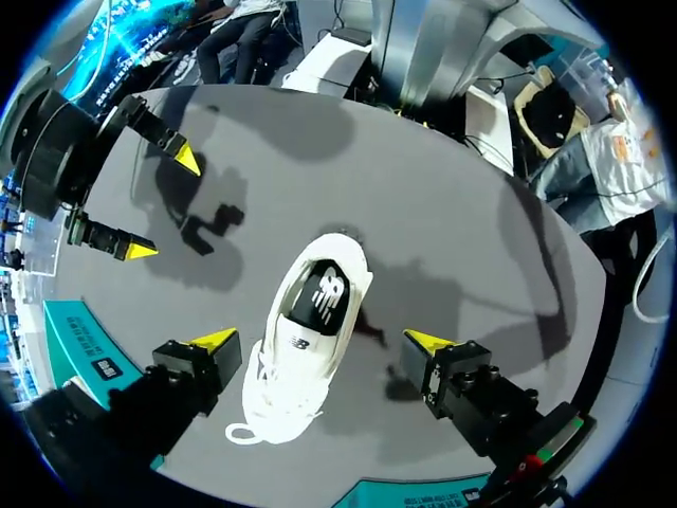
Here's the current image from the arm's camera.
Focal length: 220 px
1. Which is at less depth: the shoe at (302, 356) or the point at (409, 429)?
The shoe at (302, 356)
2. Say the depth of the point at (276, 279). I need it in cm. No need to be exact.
29 cm
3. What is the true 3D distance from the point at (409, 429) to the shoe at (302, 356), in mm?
252 mm
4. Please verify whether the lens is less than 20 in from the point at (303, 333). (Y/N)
Y
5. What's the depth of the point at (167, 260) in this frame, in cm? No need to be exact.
30 cm
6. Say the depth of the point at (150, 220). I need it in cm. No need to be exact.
31 cm
